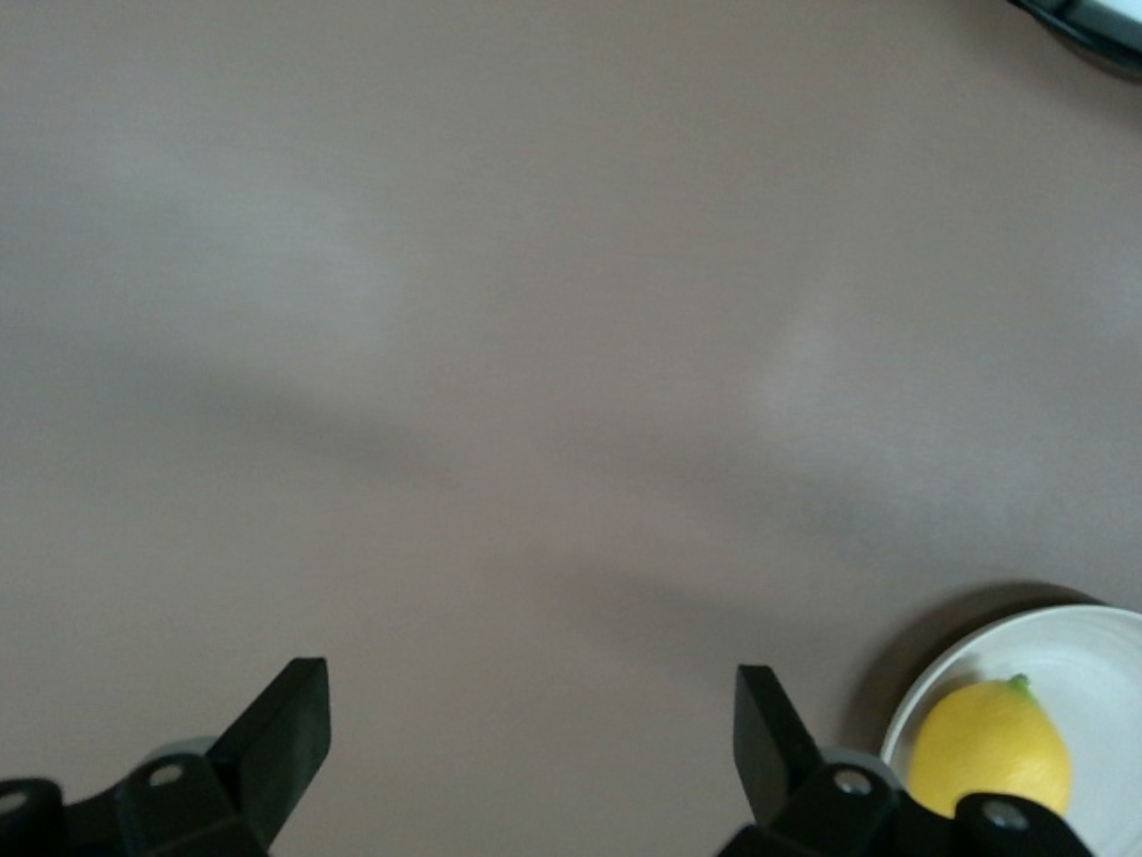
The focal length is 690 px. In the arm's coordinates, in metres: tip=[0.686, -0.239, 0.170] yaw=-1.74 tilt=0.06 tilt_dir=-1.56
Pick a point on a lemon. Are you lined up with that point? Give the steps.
Lemon: pixel (989, 740)
Going straight down, the gripper lands at: (534, 535)
Offset right in the image ≈ 0.211 m
Offset up in the image ≈ -0.095 m
Image right, in the arm's axes = (cos(yaw), sin(yaw)) = (cos(-1.74), sin(-1.74)) = (-0.168, -0.986)
Image up, in the arm's axes = (-sin(yaw), cos(yaw)) = (0.986, -0.168)
Move = offset right × image right + offset up × image up = 0.211 × (-0.168, -0.986) + (-0.095) × (0.986, -0.168) = (-0.129, -0.192) m
New position = tip + move = (0.686, -0.239) + (-0.129, -0.192) = (0.557, -0.431) m
Length of the move = √((-0.129)² + (-0.192)²) = 0.231 m
Lined up (within 0.02 m)? 0.231 ≥ 0.02, so no
